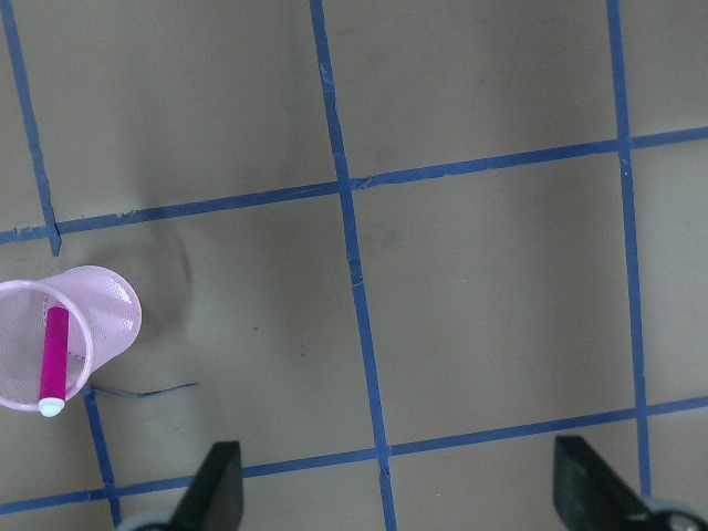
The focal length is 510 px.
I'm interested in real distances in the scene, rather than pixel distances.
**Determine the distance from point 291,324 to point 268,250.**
The Euclidean distance from point 291,324 to point 268,250 measures 6.8 cm.

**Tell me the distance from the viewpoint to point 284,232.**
Looking through the camera, point 284,232 is about 43.7 cm away.

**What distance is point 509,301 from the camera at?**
Point 509,301 sits 45.1 cm from the camera.

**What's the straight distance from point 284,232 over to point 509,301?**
A straight line from point 284,232 to point 509,301 would be 20.4 cm long.

